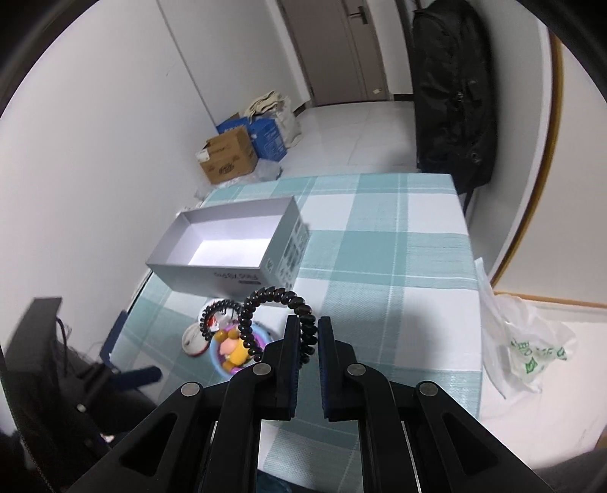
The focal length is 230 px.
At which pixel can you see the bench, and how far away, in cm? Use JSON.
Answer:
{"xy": [398, 266], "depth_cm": 21.8}

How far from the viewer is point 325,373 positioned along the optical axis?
7.4cm

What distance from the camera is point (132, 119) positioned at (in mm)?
685

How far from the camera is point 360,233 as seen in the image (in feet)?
0.855

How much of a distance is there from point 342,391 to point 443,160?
47.7cm

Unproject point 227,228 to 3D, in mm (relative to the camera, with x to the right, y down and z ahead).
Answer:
(-110, -47, 300)

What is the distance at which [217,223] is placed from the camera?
0.297 metres

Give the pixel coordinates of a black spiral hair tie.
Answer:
(279,322)

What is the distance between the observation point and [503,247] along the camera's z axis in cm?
32.3

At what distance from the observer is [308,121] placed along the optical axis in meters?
1.852

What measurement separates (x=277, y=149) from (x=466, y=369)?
148.8 cm

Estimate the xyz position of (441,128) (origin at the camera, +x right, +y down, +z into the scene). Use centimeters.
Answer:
(24.9, -25.5, 33.7)

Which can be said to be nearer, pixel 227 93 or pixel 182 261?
pixel 182 261

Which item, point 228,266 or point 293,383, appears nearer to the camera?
point 293,383

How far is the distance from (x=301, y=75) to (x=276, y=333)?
2622 millimetres

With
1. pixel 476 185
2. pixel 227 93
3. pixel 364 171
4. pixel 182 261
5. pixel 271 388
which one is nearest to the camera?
pixel 271 388

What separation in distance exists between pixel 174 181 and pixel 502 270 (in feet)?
4.386

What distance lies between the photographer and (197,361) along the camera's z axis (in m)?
0.208

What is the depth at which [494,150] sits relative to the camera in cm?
31.0
